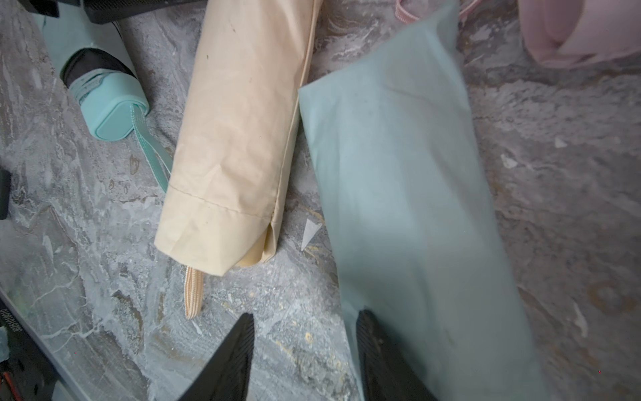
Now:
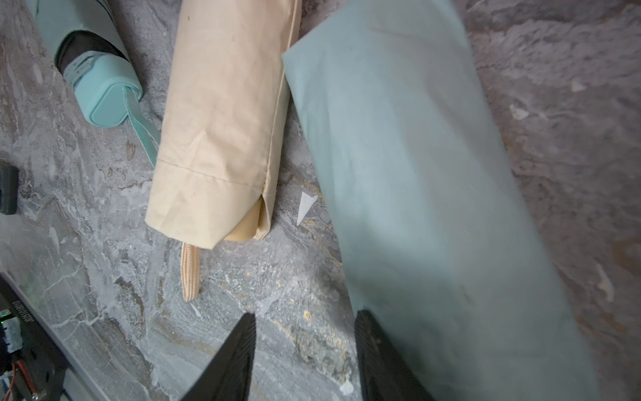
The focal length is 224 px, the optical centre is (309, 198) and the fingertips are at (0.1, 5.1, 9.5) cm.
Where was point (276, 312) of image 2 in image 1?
[278, 333]
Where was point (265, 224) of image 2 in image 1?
[271, 249]
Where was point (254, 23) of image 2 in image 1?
[270, 67]
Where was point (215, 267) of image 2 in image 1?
[218, 286]
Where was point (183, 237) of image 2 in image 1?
[193, 263]
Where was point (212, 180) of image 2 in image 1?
[225, 211]
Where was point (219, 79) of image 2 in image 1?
[235, 116]
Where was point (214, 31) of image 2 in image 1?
[232, 72]
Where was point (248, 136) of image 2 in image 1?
[260, 170]
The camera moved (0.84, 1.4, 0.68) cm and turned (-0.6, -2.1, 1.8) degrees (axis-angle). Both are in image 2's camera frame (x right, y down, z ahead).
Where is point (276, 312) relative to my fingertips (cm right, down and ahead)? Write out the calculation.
In image 1: (278, 333)
Lens distortion: small, but non-square pixels can throw off triangulation
Depth ≈ 13.9 cm
Right of the camera ≈ -2.0 cm
Down from the camera ≈ 6.6 cm
From the fingertips = (right, down, depth) - fingertips = (-2.0, 6.6, 13.9) - (0.1, 5.1, 9.5) = (-2.1, 1.5, 4.4) cm
If I closed now, would that point be between the fingertips? no
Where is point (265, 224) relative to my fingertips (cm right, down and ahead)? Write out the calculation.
In image 1: (271, 249)
Lens distortion: small, but non-square pixels can throw off triangulation
Depth ≈ 12.9 cm
Right of the camera = (x - centre x) × depth / focal length = (265 - 309) × 12.9 / 224 = -2.5 cm
Down from the camera = (y - centre y) × depth / focal length = (224 - 198) × 12.9 / 224 = 1.5 cm
From the fingertips = (right, down, depth) - fingertips = (-2.5, 1.5, 12.9) - (0.1, 5.1, 9.5) = (-2.6, -3.6, 3.4) cm
If I closed now, would that point be between the fingertips? no
